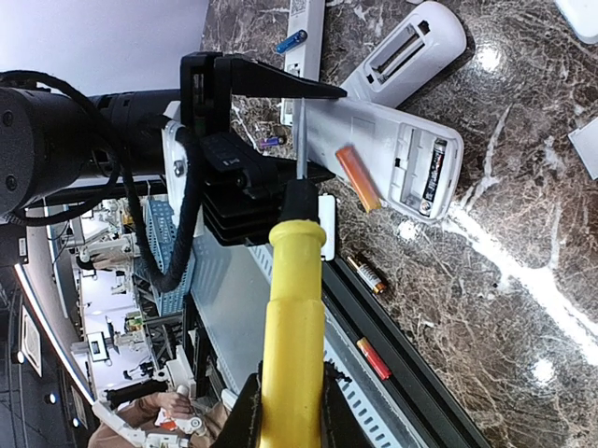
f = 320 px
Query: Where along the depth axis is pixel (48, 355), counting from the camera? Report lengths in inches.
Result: 113.8 inches
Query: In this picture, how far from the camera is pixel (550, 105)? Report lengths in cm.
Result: 12.3 centimeters
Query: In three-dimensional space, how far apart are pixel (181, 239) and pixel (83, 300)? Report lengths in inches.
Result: 148.1 inches
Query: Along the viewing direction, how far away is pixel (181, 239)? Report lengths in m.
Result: 0.108 meters
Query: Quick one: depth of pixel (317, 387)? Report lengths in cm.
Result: 7.6 centimeters
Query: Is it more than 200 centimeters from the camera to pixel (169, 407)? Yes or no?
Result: No
